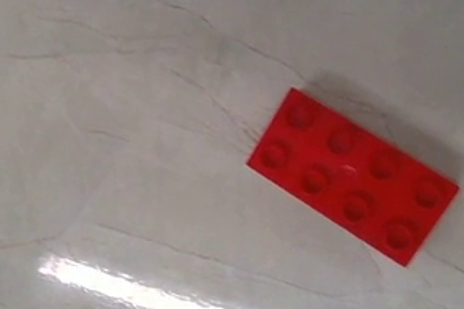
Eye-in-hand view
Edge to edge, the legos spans 3 cm.
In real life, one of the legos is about 6 cm long.
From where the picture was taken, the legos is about 21 cm away.
